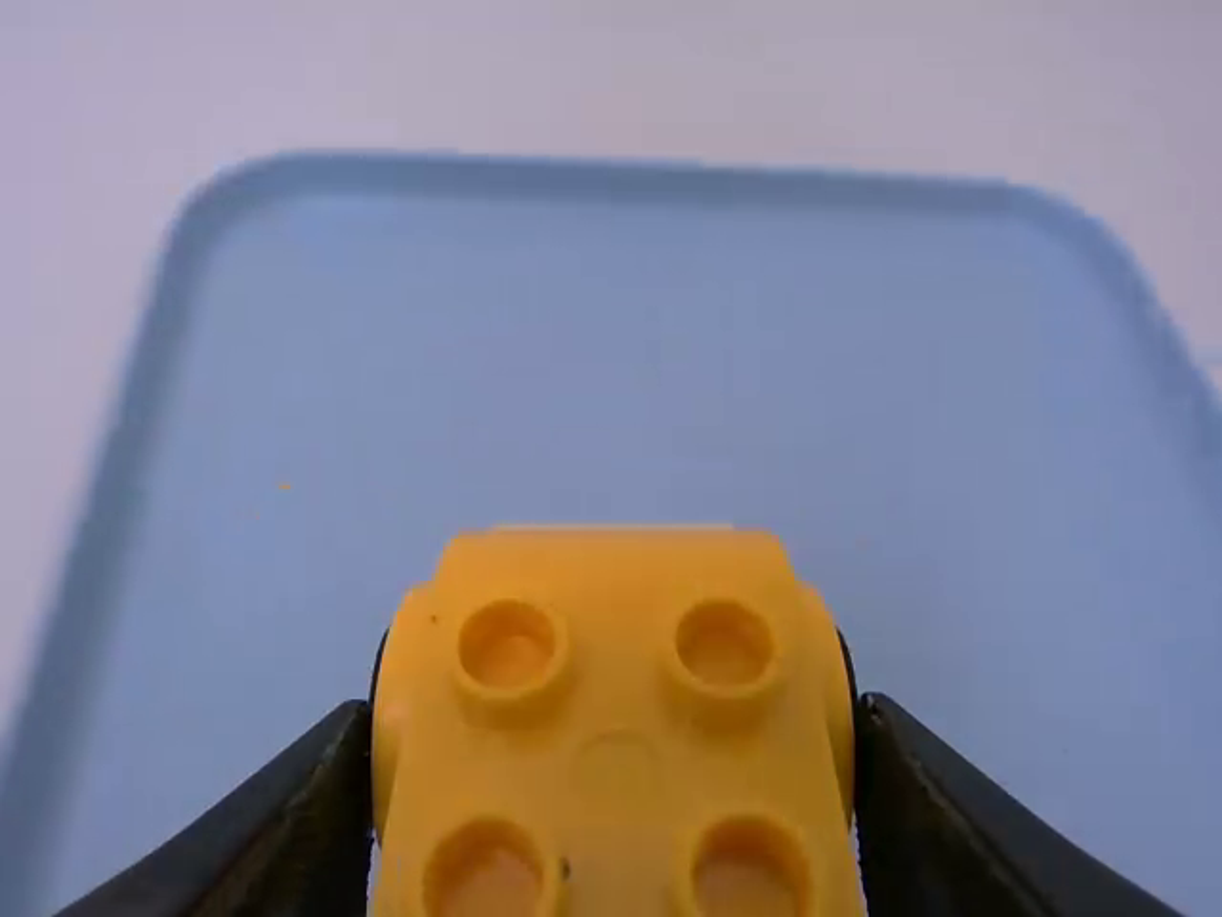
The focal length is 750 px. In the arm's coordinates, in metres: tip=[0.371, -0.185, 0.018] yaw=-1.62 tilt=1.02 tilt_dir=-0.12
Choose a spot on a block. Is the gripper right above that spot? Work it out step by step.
Block: at (615, 767)
Spot straight below the gripper: (618, 741)
Error right in the picture: about -0.003 m
Error up in the picture: about -0.006 m
Picture right, in the arm's axes = (cos(yaw), sin(yaw)) = (cos(-1.62), sin(-1.62)) = (-0.049, -0.999)
Picture up, in the arm's axes = (-sin(yaw), cos(yaw)) = (0.999, -0.049)
Move = error right * picture right + error up * picture up = -0.003 * (-0.049, -0.999) + (-0.006) * (0.999, -0.049) = (-0.006, 0.003) m
Target = tip + move = (0.371, -0.185) + (-0.006, 0.003) = (0.365, -0.182) m
Length of the move = sqrt((-0.006)^2 + 0.003^2) = 0.007 m
Lined up (within 0.02 m)? 0.007 < 0.02, so yes
